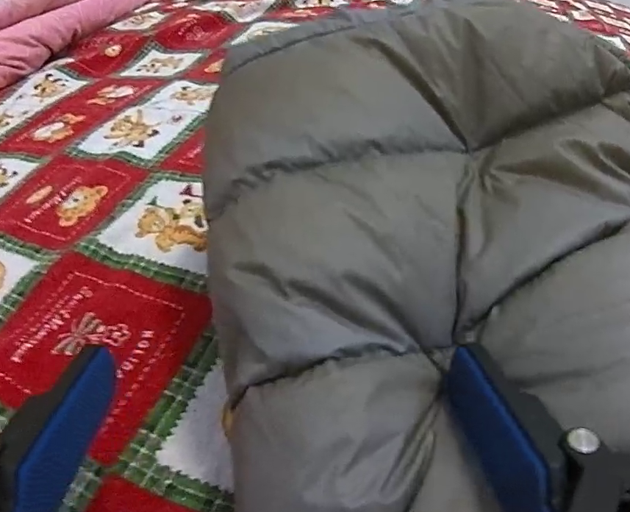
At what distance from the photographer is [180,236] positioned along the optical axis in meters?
0.244

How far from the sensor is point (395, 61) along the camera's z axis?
155 millimetres

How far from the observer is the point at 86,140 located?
33.2cm

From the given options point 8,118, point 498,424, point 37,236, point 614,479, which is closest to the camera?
point 614,479

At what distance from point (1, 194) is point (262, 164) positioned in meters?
0.266

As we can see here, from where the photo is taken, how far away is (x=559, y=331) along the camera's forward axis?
109 millimetres

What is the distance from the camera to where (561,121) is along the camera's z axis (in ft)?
0.519

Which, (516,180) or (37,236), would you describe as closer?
(516,180)

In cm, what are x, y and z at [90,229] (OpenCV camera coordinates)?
(-13.5, -1.5, 24.8)

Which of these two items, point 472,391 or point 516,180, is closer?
point 472,391

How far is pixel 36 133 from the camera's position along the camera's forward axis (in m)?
0.355

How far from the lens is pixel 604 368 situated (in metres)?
0.095

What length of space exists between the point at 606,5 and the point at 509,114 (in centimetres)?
124.6

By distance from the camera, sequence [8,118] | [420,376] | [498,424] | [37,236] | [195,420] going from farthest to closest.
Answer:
[8,118] > [37,236] > [195,420] > [420,376] > [498,424]

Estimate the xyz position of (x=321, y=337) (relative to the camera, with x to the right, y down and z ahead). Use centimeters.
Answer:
(0.2, 2.0, 10.8)

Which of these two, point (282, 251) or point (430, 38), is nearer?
point (282, 251)

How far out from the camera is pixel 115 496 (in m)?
0.137

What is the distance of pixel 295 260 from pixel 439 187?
5.6 centimetres

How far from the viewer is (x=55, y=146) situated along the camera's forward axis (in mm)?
330

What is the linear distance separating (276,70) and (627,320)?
14.0 cm

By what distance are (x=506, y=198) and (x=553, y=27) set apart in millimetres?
97

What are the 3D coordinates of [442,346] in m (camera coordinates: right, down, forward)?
(0.036, 0.026, 0.122)

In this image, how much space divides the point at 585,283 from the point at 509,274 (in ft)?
0.080
